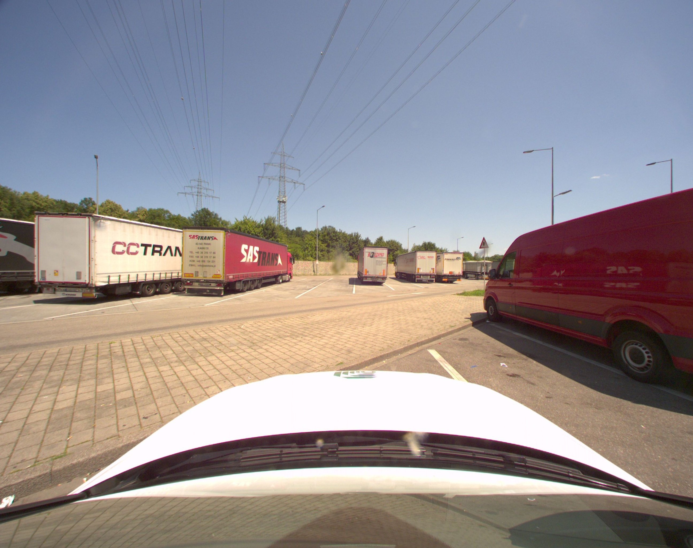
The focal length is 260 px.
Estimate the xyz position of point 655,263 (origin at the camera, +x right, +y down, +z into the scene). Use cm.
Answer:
(400, -11, 341)

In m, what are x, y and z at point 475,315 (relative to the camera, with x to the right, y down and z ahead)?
(4.05, 1.39, 8.48)

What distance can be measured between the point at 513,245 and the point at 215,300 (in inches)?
548

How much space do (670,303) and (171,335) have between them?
8.23m

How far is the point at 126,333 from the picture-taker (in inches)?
254

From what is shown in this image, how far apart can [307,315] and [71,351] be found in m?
5.06

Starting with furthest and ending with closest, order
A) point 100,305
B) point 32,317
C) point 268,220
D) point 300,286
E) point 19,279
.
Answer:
point 268,220
point 300,286
point 19,279
point 100,305
point 32,317

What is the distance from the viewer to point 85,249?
37.4 feet

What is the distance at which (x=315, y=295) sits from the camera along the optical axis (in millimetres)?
17005

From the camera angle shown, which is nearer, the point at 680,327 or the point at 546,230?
the point at 680,327

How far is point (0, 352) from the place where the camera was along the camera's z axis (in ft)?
15.9

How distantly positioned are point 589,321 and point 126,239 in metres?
17.8

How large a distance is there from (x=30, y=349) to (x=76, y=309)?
741cm

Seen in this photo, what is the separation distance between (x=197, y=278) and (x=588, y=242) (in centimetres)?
1692

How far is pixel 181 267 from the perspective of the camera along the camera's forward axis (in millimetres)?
17161

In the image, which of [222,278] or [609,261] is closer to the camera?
[609,261]

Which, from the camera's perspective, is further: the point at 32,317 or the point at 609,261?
the point at 32,317

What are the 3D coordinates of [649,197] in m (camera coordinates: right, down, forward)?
(4.12, -1.01, 3.58)

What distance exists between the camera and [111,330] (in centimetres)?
688

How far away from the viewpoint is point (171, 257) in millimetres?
16211

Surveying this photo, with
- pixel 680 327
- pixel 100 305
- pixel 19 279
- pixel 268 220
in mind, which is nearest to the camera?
pixel 680 327

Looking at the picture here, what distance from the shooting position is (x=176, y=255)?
658 inches

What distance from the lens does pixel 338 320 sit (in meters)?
7.44
